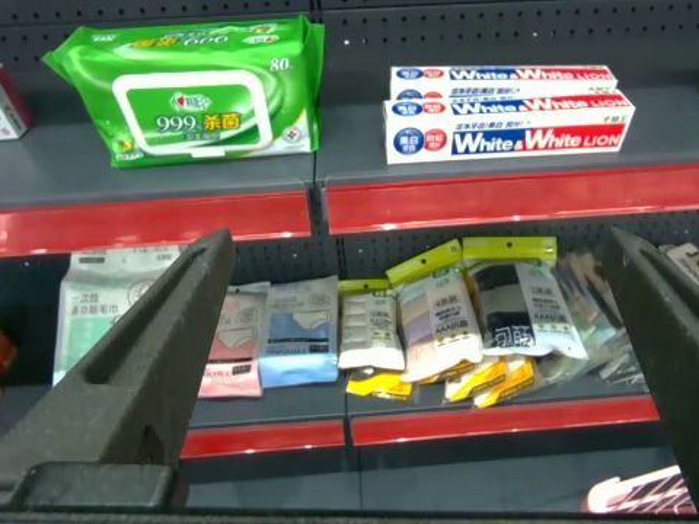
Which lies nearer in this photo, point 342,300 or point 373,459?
point 342,300

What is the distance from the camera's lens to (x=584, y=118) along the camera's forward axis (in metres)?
0.378

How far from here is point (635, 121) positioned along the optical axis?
435mm

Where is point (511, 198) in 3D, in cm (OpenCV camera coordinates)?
(13.3, -5.1, 38.7)

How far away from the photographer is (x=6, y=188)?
41.7 centimetres

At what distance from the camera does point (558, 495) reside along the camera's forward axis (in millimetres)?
913

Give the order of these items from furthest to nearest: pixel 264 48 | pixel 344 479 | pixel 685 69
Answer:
1. pixel 344 479
2. pixel 685 69
3. pixel 264 48

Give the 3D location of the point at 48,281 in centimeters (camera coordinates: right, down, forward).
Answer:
(-50.4, 3.4, 84.5)

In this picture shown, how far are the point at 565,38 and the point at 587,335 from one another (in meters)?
0.397

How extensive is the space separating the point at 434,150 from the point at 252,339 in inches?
17.82

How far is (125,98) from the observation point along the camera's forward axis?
0.380 m

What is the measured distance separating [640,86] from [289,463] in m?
0.860

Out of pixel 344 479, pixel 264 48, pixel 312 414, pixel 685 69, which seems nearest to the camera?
pixel 264 48

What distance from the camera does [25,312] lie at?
865mm

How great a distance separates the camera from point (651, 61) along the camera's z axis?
539 millimetres

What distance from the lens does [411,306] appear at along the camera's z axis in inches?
29.75

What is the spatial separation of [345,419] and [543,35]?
0.566 m

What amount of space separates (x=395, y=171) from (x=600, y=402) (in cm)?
47.9

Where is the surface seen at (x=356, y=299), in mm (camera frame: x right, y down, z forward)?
(13, 61, 788)

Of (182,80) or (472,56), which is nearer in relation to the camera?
(182,80)

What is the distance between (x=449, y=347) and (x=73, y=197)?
18.61 inches

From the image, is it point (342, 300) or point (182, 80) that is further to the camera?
point (342, 300)

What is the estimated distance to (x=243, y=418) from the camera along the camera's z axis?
2.286ft
